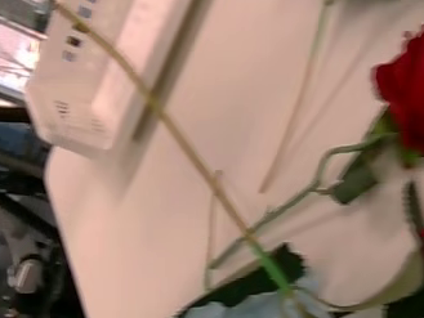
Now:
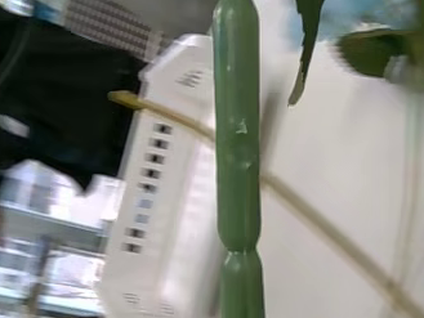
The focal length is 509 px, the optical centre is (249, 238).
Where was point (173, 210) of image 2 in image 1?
[114, 25]
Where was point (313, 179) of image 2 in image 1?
[241, 42]
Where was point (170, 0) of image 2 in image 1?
out of view
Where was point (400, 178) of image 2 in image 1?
[304, 69]
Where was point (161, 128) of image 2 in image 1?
out of view
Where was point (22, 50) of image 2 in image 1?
out of view
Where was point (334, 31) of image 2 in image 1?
out of view
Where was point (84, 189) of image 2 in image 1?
out of view
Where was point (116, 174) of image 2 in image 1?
out of view
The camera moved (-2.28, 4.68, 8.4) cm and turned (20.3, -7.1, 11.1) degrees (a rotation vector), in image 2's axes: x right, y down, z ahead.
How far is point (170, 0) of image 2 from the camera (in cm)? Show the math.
Match in image 1: out of view, so can't triangulate
Depth ~ 177.0 cm
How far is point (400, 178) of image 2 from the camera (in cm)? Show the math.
Match in image 1: (304, 69)
Lens distortion: small
With the camera's turn undone = (304, 69) rotated by (-20.3, 7.1, -11.1) degrees = (349, 240)
Parallax in y = 240 - 178 = 62 px
Pixels from centre = 240 - 238 = 2 px
Depth = (focal length * move down - pixels from centre * move ahead) / parallax = (509 * 4.68 - 2 * 8.4) / 62 = (2382.12 - 16.8) / 62 = 2365.32 / 62 = 38.2 cm
